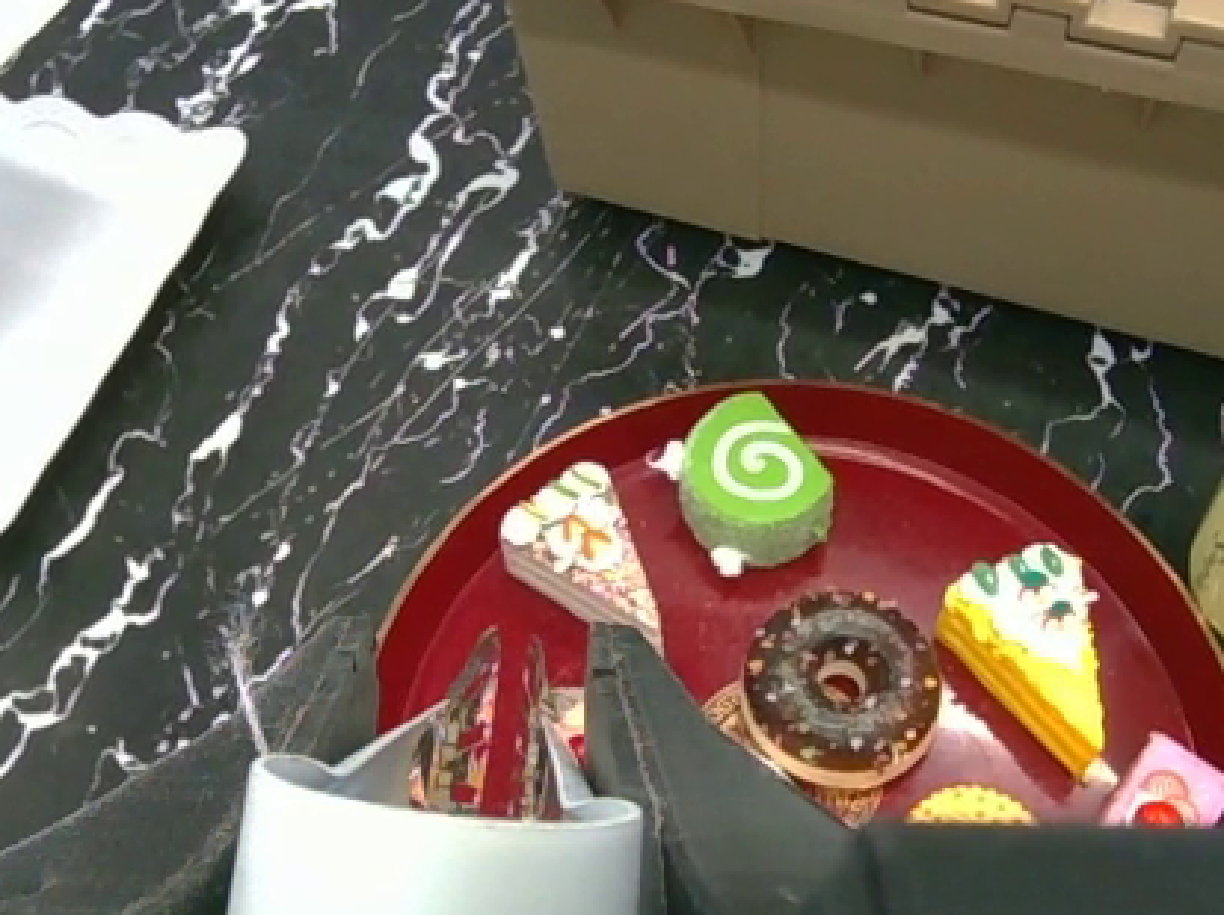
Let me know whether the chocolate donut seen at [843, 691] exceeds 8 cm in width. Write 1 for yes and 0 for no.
0
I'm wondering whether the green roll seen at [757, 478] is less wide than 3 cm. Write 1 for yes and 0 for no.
0
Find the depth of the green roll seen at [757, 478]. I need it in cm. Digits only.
47.6
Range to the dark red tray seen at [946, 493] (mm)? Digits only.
500
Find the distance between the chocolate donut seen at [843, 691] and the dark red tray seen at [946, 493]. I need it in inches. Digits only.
3.9
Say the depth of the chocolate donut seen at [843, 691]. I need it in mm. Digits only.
450
